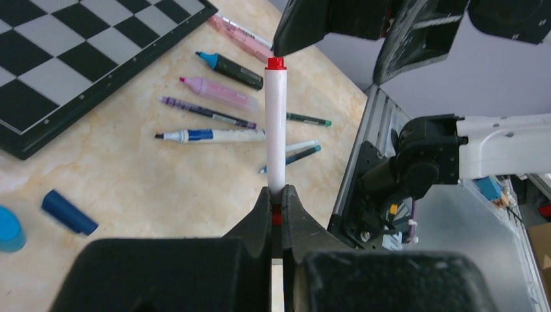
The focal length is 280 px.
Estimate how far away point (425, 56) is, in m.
0.17
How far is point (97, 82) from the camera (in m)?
0.25
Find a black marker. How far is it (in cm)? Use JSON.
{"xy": [224, 66], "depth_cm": 36.9}
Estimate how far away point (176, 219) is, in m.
0.26
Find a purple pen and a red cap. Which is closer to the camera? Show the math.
Purple pen: at (173, 102), depth ≈ 30.6 cm
Red cap: at (276, 64), depth ≈ 12.2 cm
Depths: 12.2 < 30.6
Closer to the camera: red cap
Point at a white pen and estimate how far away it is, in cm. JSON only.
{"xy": [310, 143], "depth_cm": 40.8}
